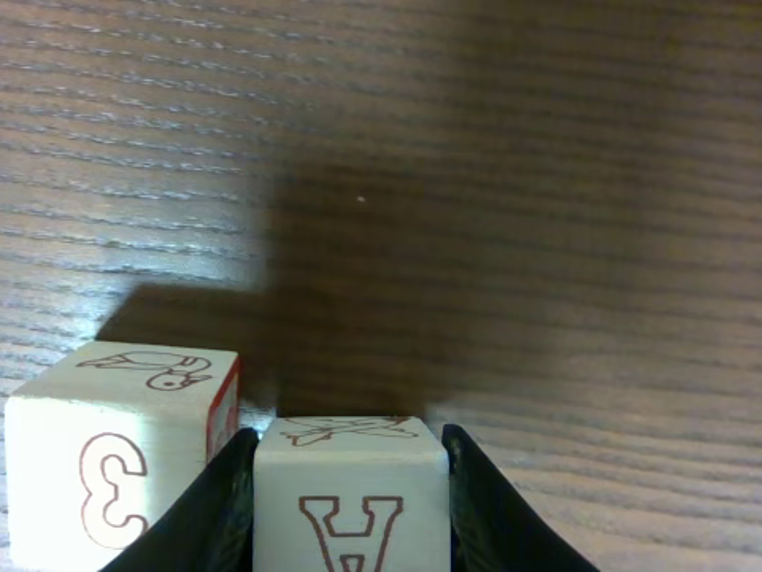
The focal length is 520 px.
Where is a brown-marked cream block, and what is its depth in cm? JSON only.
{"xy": [119, 423], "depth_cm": 7.6}
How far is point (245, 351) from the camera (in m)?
0.11
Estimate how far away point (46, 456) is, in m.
0.08
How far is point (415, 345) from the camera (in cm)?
10.7
